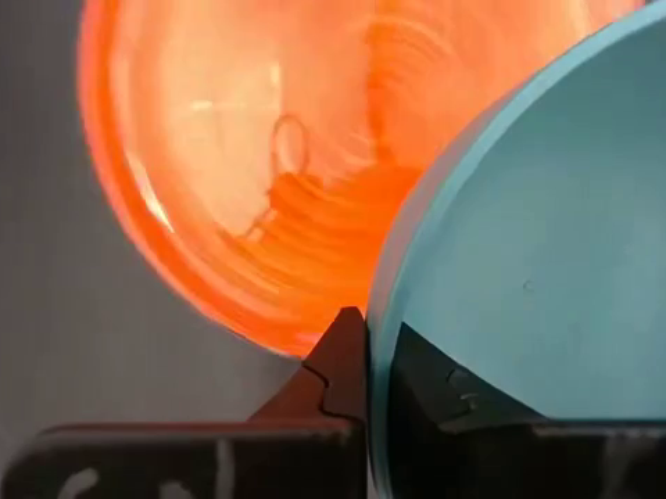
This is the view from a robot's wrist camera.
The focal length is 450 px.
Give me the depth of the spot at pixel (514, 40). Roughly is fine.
Looks like 0.23 m.
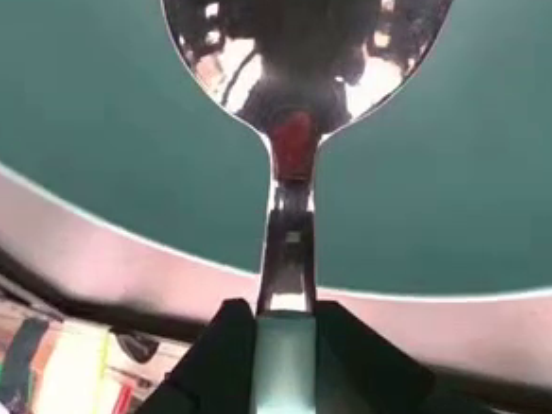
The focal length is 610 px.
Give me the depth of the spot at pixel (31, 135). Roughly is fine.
Looks like 0.13 m.
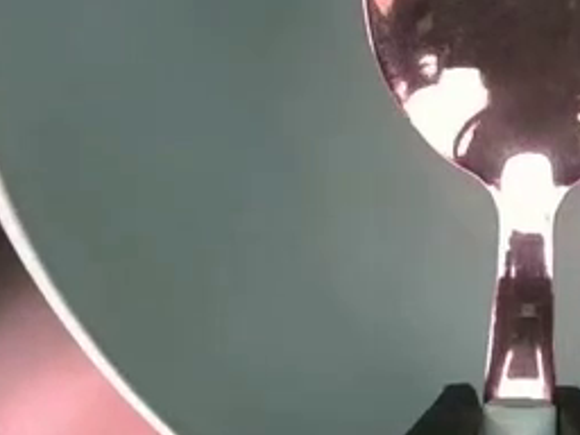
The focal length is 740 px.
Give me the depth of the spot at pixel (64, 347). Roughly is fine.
Looks like 0.31 m.
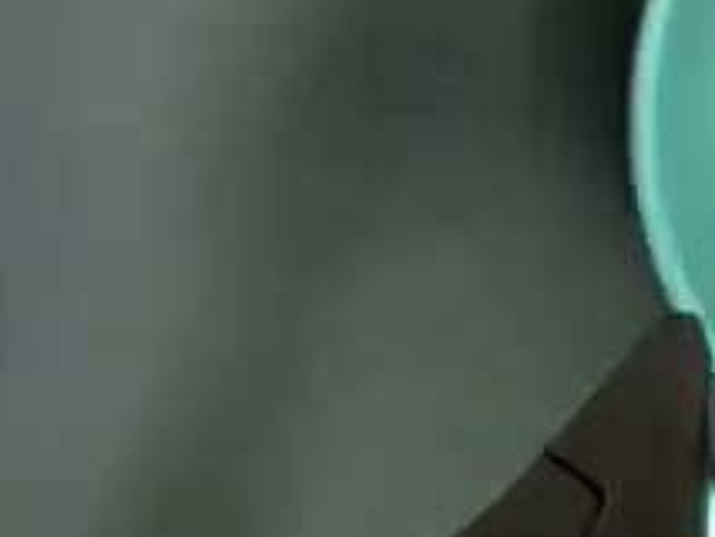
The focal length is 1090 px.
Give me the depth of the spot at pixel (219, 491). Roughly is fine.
Looks like 0.27 m.
